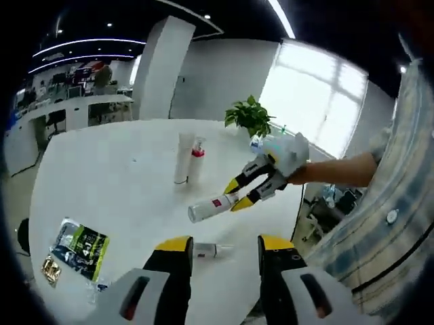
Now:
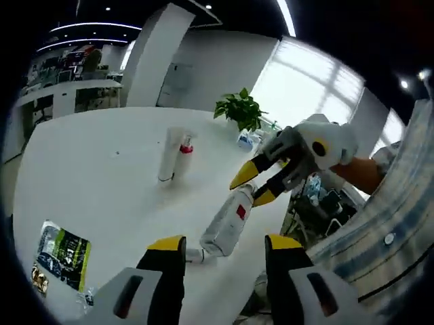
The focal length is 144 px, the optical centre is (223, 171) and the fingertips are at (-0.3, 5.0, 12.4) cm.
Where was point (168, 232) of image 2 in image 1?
[183, 229]
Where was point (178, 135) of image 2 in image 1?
[189, 139]
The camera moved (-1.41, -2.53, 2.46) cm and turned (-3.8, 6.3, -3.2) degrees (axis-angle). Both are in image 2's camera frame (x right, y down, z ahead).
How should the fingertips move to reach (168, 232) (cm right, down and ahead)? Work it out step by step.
In image 1: (183, 229)
Lens distortion: too large to triangulate
Estimated depth ~ 28.6 cm
Right of the camera ~ -12.3 cm
Down from the camera ~ 13.8 cm
Offset = (right, down, depth) - fingertips = (-12.3, 13.8, 28.6) - (-0.3, 5.0, 12.4) = (-12.0, 8.8, 16.2) cm
Is that point where the fingertips would close? no
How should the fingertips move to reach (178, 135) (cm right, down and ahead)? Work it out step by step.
In image 1: (189, 139)
Lens distortion: too large to triangulate
Estimated depth ~ 31.7 cm
Right of the camera ~ -10.4 cm
Down from the camera ~ -8.5 cm
Offset = (right, down, depth) - fingertips = (-10.4, -8.5, 31.7) - (-0.3, 5.0, 12.4) = (-10.1, -13.5, 19.3) cm
Is that point where the fingertips would close? no
